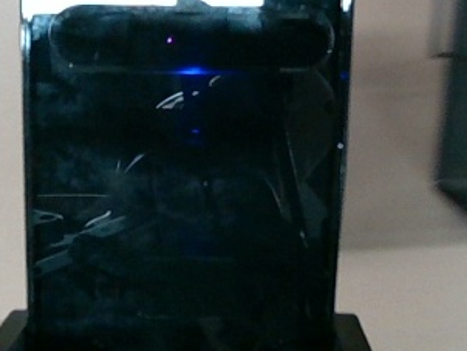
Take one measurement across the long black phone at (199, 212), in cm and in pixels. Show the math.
Physical size ≈ 7.2 cm
Endpoints: (27, 212), (340, 212)
Size in pixels = 340 − 27 = 313 px
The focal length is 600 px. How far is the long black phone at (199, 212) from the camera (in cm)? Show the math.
Distance from the camera = focal length × physical size / size in pixels = 600 × 7.2 / 313 = 13.8 cm
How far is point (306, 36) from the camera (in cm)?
13.2
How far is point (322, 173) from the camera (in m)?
0.137
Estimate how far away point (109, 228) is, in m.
0.137
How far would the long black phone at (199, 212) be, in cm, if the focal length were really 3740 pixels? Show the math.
Distance from the camera = focal length × physical size / size in pixels = 3740 × 7.2 / 313 = 86.0 cm
